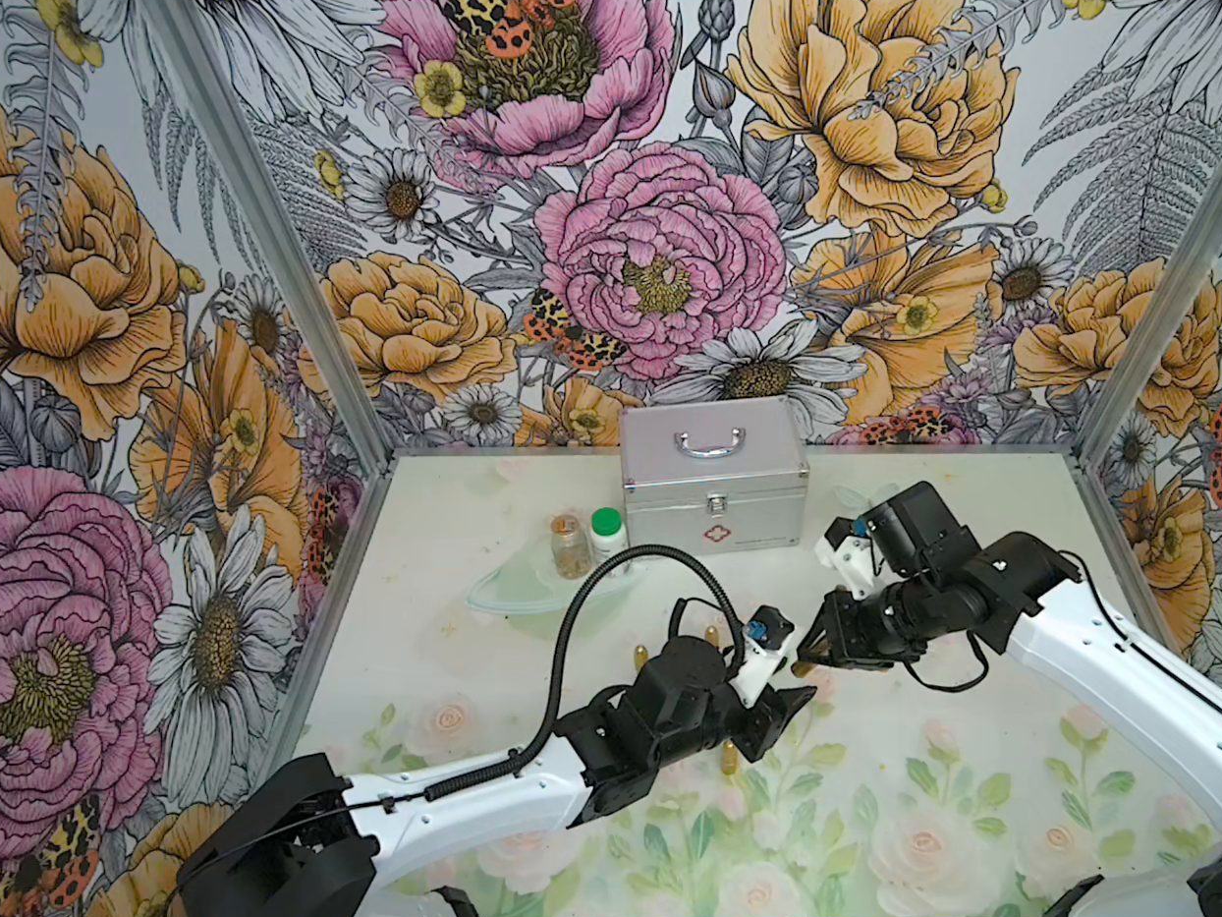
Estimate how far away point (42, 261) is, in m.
0.637
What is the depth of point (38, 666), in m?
0.633
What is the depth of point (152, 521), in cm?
76.2
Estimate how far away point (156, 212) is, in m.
0.777
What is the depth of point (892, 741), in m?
0.921
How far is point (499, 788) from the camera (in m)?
0.527
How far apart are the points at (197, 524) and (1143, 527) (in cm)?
127.4
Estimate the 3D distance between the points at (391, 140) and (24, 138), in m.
0.359
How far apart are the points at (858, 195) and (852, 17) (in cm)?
19.8
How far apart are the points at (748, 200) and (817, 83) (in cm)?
15.5
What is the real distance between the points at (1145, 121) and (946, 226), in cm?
24.3
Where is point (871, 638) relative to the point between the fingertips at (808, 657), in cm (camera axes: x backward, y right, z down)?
9.7, 4.3, -3.5
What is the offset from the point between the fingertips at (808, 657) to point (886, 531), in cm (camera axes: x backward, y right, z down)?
14.1, 4.6, -13.2
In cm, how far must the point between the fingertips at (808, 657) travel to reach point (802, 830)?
22.9
